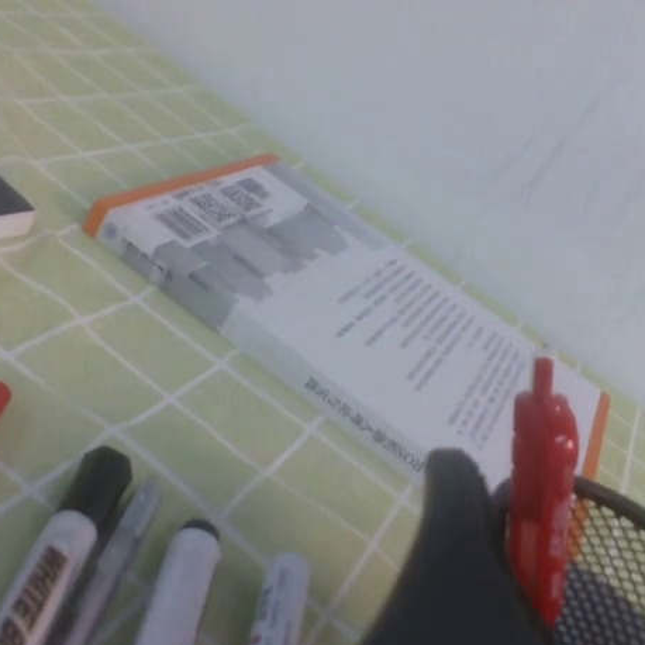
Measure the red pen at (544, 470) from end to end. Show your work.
Real size ≈ 5.7 cm
Endpoints: (538, 611), (549, 355)
Apparent size = √((549 − 538)² + (611 − 355)²) = 256 px
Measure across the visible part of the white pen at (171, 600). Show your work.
Real size ≈ 1.5 cm
Endpoints: (152, 594), (202, 610)
Apparent size = √((202 − 152)² + (610 − 594)²) = 52 px
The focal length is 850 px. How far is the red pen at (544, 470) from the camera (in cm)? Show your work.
Distance from the camera = focal length × real size ÷ apparent size = 850 × 5.7 ÷ 256 = 18.9 cm
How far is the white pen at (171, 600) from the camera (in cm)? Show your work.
Distance from the camera = focal length × real size ÷ apparent size = 850 × 1.5 ÷ 52 = 24.5 cm
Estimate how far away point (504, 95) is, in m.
0.57
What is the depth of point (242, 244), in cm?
42.9
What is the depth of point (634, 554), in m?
0.23
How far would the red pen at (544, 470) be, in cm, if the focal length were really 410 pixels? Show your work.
Distance from the camera = focal length × real size ÷ apparent size = 410 × 5.7 ÷ 256 = 9.1 cm
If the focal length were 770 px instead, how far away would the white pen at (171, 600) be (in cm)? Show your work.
Distance from the camera = focal length × real size ÷ apparent size = 770 × 1.5 ÷ 52 = 22.2 cm
